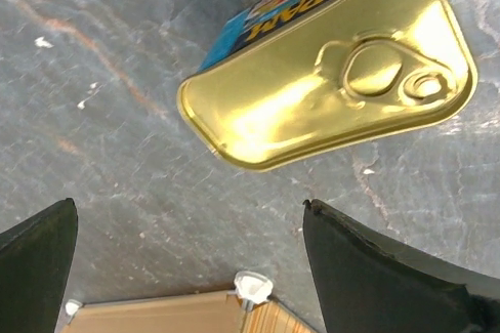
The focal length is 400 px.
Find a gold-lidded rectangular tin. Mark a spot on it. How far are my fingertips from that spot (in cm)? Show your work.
Where the fingertips would meet: at (188, 214), depth ≈ 14.9 cm
Gold-lidded rectangular tin: at (353, 55), depth ≈ 12.6 cm
Ahead = object depth − fingertip depth = 12.6 − 14.9 = -2.3 cm
Right of the fingertips ≈ 5.3 cm
Down from the fingertips ≈ -5.3 cm
Distance = √(ahead² + right² + down²) = √((-2.3)² + 5.3² + (-5.3)²) = 7.8 cm
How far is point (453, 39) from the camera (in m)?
0.112
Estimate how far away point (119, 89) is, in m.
0.247
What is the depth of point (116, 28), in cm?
21.3
